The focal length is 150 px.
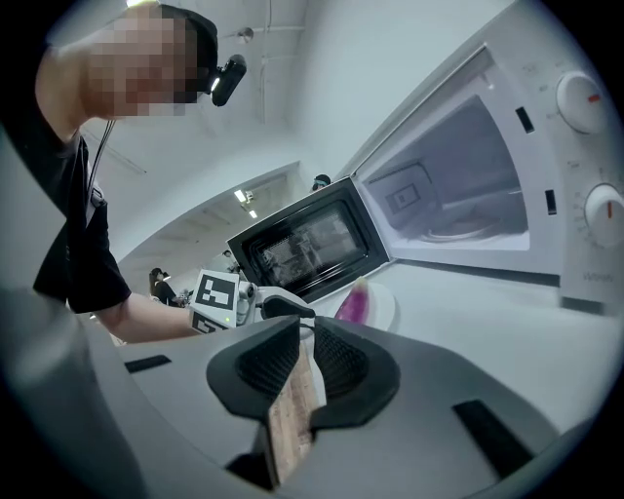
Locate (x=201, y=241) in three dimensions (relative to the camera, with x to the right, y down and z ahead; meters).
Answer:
(-3.373, -0.187, 3.960)

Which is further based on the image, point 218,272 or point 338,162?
point 338,162

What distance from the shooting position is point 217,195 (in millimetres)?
2113

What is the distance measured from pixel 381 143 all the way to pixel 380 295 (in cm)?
27.3

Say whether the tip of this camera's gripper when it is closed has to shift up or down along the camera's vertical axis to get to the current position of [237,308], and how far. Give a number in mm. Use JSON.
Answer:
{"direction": "down", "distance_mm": 39}

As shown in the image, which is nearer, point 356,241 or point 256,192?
point 356,241

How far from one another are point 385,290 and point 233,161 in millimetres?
2825

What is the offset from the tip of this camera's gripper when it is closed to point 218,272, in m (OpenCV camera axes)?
(-0.137, -0.013, 0.102)

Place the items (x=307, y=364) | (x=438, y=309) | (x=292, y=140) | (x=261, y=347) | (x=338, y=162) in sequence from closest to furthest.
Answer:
(x=261, y=347) < (x=438, y=309) < (x=307, y=364) < (x=338, y=162) < (x=292, y=140)

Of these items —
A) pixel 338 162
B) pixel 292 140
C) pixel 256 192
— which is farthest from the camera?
pixel 256 192

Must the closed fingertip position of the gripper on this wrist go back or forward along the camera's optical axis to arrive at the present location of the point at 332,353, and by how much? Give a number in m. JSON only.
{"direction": "back", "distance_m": 0.023}

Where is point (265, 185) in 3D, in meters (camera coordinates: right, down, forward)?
(-1.300, -1.799, 4.016)

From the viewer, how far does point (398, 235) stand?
345mm

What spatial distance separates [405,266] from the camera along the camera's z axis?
315 mm

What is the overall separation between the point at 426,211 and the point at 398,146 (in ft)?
0.95

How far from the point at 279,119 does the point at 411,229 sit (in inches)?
126.43

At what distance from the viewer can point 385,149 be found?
21.5 centimetres

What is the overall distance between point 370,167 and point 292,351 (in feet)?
1.10

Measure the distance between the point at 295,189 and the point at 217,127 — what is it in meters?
2.13

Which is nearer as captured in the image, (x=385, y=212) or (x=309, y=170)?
(x=385, y=212)

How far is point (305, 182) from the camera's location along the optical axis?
2675mm

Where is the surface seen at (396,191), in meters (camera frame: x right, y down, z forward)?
(0.249, -0.162, 0.376)

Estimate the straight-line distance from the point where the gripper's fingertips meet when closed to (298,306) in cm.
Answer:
15.8

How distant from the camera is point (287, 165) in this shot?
2.36 metres

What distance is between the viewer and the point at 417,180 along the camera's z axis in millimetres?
375

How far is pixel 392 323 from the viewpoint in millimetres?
190

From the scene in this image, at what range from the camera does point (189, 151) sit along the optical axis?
1.91 metres
